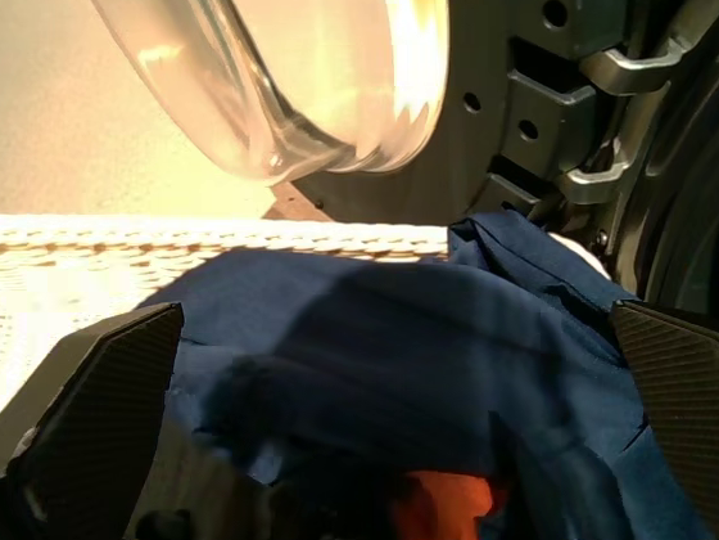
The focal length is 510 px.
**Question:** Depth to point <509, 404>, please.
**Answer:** 0.198 m.

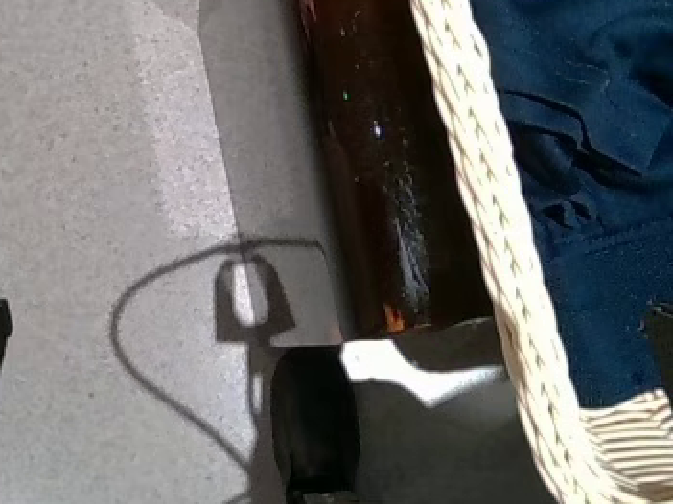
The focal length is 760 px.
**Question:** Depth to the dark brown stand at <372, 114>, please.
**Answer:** 0.283 m.

